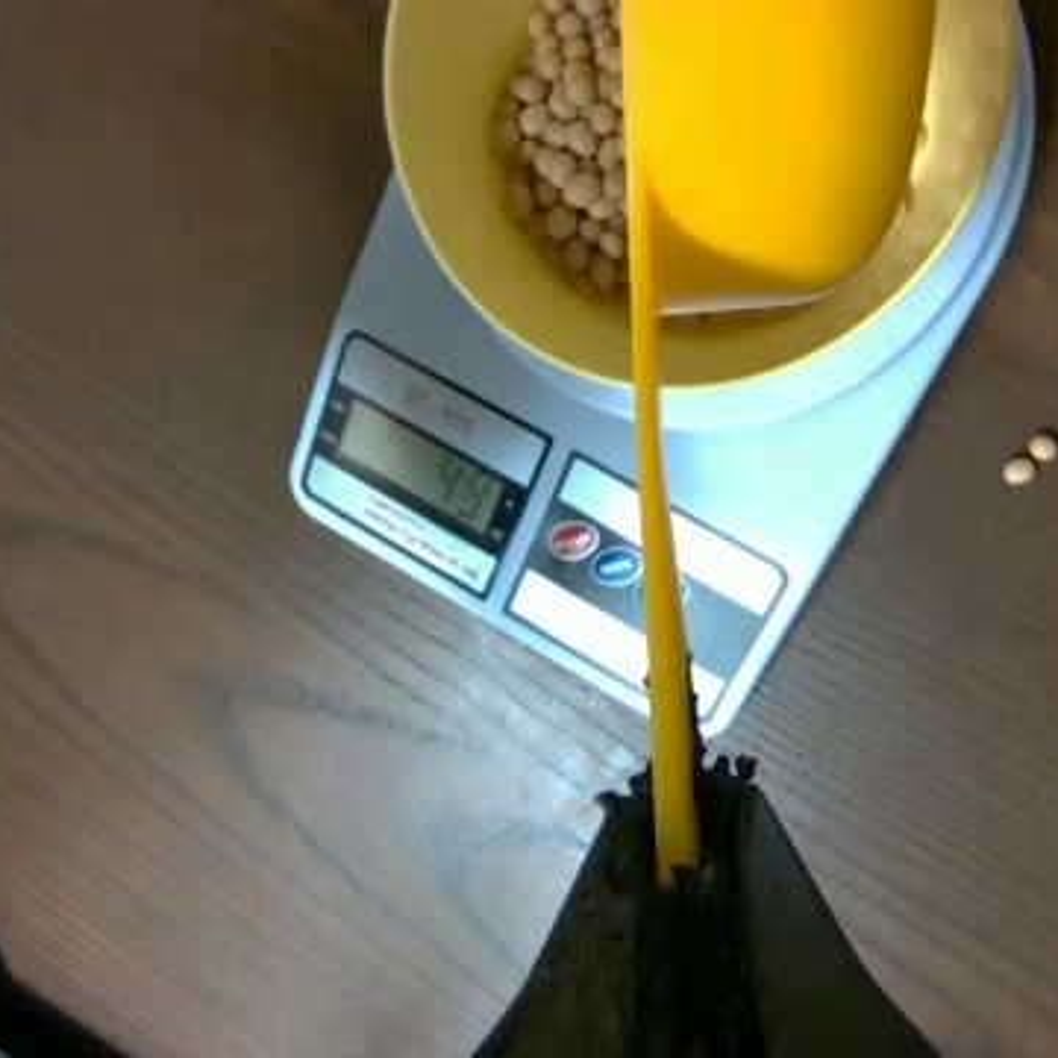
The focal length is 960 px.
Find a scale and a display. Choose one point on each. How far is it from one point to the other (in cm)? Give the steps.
Scale: at (465, 468), depth ≈ 27.1 cm
Display: at (380, 445), depth ≈ 27.8 cm
Offset in the image plane ≈ 2.7 cm
Depth offset = 27.8 - 27.1 = 0.7 cm
Straight-line distance = √(offset in the image plane² + depth offset²) = √(2.7² + 0.7²) = 2.8 cm
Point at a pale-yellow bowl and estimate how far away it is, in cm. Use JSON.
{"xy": [489, 274], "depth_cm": 19.9}
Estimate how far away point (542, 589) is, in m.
0.274
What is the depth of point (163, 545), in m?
0.323
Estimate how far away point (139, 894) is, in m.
0.354
